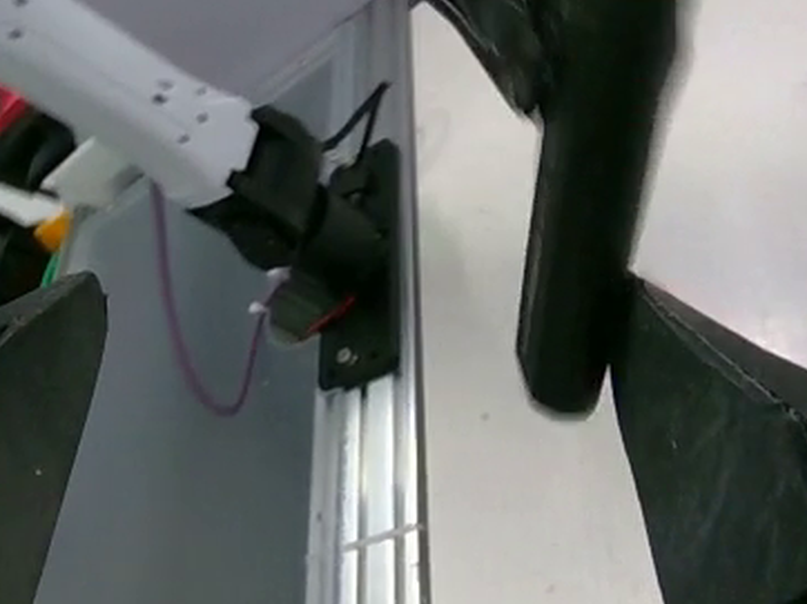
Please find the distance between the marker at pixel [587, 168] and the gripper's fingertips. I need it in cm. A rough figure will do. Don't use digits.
Five centimetres.

